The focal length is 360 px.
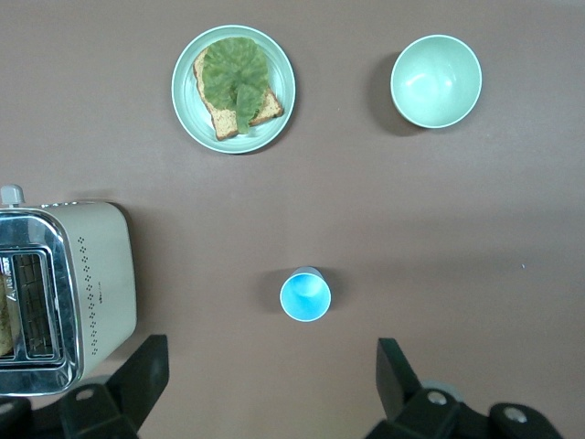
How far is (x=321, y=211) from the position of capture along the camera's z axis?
1.988ft

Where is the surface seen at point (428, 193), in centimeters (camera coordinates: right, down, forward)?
(22.4, -5.1, 59.7)

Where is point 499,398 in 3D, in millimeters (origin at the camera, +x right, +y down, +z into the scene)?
(372, 319, 640)

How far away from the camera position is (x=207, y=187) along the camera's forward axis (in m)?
0.606

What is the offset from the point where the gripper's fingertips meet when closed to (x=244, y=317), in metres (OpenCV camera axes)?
(-0.081, 0.106, 0.469)

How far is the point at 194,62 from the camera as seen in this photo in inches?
22.31

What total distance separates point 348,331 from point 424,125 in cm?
36.9

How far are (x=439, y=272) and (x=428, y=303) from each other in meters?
0.058

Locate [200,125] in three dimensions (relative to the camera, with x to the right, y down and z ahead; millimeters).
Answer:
(-156, -160, 581)

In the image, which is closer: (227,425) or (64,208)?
(64,208)

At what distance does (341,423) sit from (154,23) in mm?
772

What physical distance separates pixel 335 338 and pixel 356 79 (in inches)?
17.60

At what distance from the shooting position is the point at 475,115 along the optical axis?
22.81 inches

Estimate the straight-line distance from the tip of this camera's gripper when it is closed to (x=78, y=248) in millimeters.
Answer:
411

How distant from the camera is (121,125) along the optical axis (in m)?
0.596

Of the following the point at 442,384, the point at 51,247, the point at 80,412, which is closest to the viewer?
the point at 80,412

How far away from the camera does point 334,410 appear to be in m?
0.651

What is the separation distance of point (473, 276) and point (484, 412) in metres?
0.259

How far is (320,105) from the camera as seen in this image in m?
0.584

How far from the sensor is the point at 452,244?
0.607m

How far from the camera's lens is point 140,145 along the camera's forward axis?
0.600m

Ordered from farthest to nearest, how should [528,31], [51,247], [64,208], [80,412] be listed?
[528,31] > [64,208] > [51,247] > [80,412]

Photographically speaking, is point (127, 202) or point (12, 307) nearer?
point (12, 307)

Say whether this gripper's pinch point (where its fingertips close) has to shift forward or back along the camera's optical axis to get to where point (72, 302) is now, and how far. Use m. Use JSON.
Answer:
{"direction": "forward", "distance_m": 0.289}

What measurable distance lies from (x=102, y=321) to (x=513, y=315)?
673 mm

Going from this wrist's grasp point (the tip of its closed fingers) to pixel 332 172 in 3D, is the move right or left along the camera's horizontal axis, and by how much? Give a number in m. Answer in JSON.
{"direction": "right", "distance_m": 0.072}
